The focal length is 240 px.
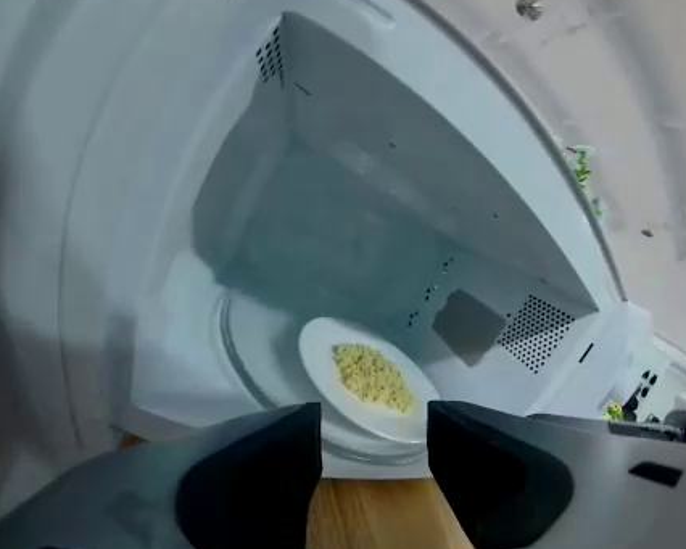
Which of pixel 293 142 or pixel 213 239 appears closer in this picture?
pixel 213 239

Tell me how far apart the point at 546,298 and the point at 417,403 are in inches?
6.42

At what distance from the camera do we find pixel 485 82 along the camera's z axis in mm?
71

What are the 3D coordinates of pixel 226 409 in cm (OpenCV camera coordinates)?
(-6.7, 7.5, 12.1)

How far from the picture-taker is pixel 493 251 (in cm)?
25.5

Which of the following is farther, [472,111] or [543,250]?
[543,250]

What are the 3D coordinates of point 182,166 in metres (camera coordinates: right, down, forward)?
(-0.053, -0.035, 0.071)

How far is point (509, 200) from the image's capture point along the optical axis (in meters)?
0.100

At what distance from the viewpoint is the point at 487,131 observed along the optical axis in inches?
3.10

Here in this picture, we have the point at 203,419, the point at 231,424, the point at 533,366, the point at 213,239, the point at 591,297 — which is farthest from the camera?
the point at 213,239

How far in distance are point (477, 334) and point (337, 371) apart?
171mm

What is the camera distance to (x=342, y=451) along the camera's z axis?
0.127m

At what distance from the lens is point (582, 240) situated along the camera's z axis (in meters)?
0.107

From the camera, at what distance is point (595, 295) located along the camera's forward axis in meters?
0.129

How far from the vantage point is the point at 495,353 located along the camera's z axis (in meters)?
0.217

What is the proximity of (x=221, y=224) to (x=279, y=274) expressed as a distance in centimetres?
11.4

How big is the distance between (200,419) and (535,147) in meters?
0.209

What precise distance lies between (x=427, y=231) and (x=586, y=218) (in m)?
0.251

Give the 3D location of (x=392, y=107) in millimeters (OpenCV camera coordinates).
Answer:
(19, -72, 91)

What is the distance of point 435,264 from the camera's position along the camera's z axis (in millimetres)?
370

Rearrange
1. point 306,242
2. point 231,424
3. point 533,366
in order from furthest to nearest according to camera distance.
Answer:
point 306,242 > point 533,366 > point 231,424

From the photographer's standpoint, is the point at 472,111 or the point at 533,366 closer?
the point at 472,111

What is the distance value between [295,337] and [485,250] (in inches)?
9.65
